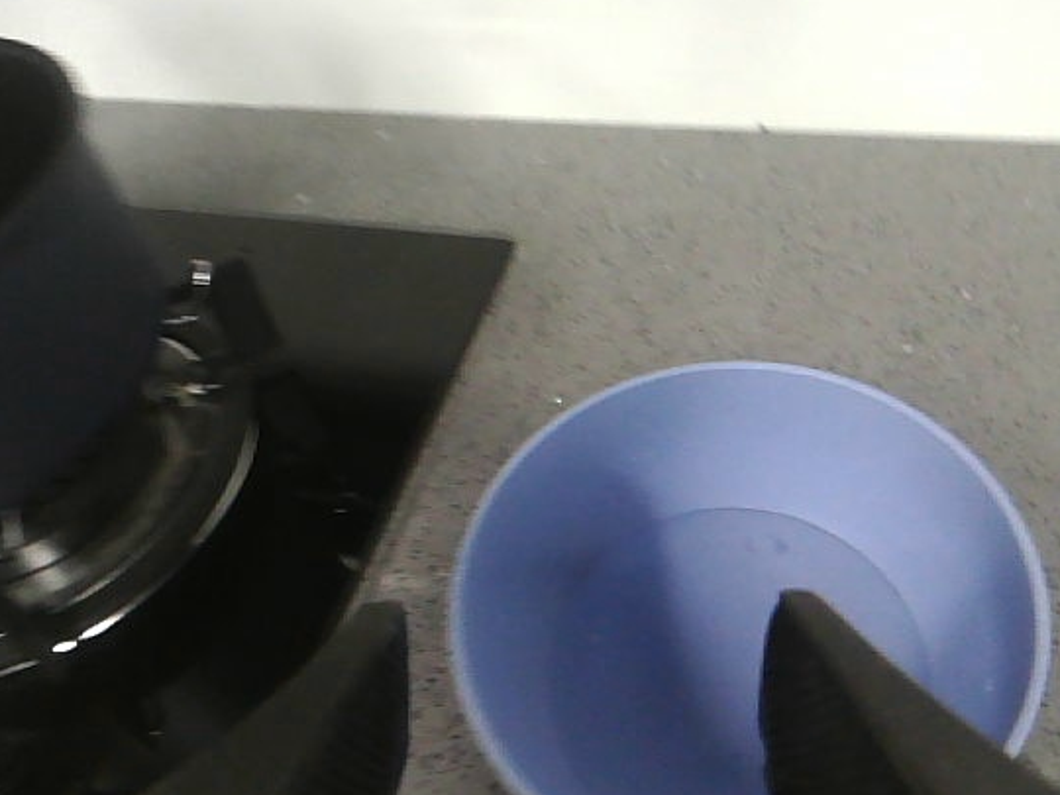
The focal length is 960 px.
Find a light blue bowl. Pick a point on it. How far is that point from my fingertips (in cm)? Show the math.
Where the fingertips would meet: pixel (601, 666), depth ≈ 11.7 cm
Light blue bowl: pixel (635, 544), depth ≈ 31.7 cm
Ahead = object depth - fingertip depth = 31.7 - 11.7 = 20.0 cm
Right of the fingertips ≈ 1.2 cm
Down from the fingertips ≈ 1.4 cm
Straight-line distance = sqrt(ahead^2 + right^2 + down^2) = sqrt(20.0^2 + 1.2^2 + 1.4^2) = 20.1 cm
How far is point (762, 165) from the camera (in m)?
0.466
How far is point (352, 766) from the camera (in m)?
0.087
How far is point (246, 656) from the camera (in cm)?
32.4
